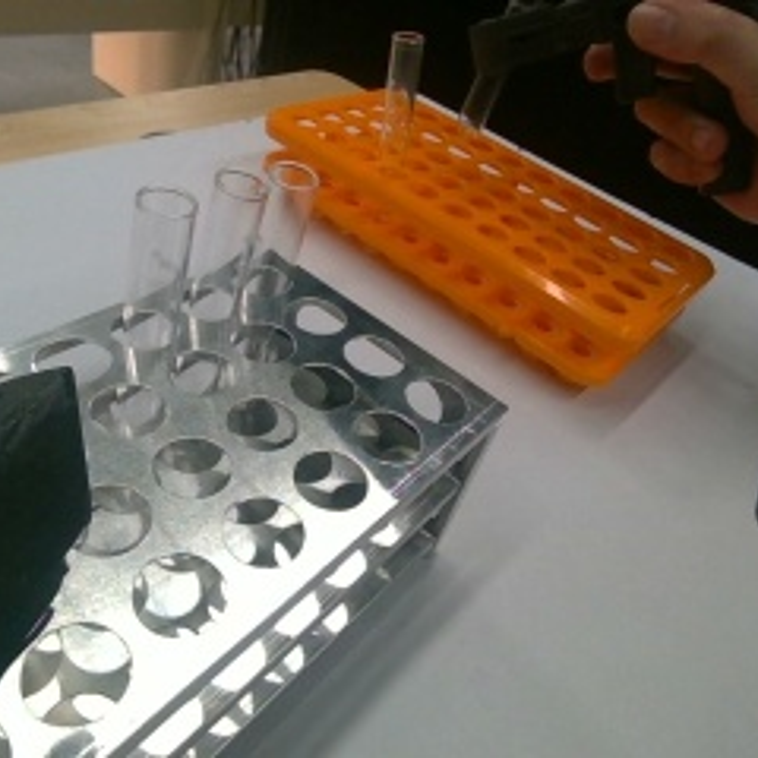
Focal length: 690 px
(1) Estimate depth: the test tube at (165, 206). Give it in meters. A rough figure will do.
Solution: 0.17 meters
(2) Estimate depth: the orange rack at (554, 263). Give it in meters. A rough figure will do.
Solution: 0.33 meters
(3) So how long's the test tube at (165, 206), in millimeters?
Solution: 46 millimeters
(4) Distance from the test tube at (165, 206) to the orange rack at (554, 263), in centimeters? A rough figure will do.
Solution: 22 centimeters
